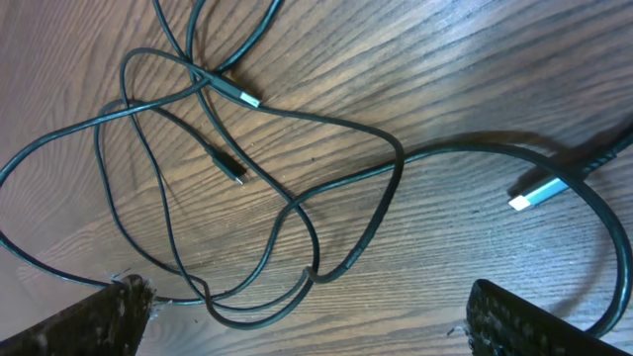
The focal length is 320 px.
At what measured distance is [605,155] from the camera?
12.8 centimetres

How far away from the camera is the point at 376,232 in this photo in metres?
0.20

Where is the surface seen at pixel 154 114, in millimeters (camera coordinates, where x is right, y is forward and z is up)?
(-130, 261, 51)

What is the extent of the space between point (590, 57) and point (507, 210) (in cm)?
7.2

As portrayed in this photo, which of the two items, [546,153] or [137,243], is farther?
[137,243]

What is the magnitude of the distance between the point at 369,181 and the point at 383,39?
78mm

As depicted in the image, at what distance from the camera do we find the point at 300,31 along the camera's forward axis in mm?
173

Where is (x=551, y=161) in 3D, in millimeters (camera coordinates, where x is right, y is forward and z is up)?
(102, 136, 6)

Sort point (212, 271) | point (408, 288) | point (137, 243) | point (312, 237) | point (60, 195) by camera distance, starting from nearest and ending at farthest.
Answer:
point (408, 288) → point (312, 237) → point (212, 271) → point (137, 243) → point (60, 195)

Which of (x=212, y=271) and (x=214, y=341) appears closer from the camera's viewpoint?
(x=212, y=271)

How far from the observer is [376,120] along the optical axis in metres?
0.17

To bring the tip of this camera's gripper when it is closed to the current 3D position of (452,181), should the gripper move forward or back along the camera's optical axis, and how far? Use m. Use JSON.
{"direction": "forward", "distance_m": 0.071}

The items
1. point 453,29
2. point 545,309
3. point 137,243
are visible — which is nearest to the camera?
point 453,29

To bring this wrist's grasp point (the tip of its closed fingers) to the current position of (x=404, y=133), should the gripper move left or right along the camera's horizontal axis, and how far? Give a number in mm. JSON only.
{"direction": "right", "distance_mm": 48}

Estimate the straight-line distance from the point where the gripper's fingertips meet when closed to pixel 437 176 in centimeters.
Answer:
10.4

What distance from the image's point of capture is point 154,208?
1.040 feet

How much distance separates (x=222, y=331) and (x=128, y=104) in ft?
0.83

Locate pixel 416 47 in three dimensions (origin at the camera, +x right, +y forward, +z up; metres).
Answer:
(0.048, 0.149, 0.060)

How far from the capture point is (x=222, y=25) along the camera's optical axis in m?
0.20

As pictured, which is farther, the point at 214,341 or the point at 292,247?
the point at 214,341

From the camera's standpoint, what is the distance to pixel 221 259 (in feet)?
0.97

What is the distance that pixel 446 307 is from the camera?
197 mm

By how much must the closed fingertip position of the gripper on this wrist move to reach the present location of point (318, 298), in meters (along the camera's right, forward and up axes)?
(0.005, 0.157, -0.061)

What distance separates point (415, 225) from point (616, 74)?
4.28 inches

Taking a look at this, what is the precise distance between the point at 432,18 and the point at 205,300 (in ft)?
1.02

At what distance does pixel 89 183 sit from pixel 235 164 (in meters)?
0.24

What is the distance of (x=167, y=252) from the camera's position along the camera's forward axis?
34.0 centimetres
